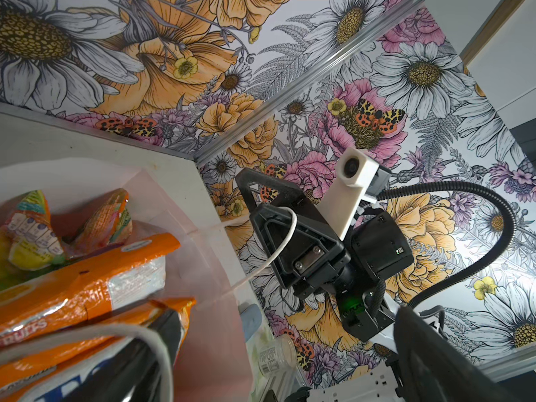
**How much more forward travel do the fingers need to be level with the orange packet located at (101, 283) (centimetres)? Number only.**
4.1

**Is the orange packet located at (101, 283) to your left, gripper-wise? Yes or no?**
yes

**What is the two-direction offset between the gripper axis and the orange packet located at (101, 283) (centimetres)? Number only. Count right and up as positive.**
[-11.4, -2.1]

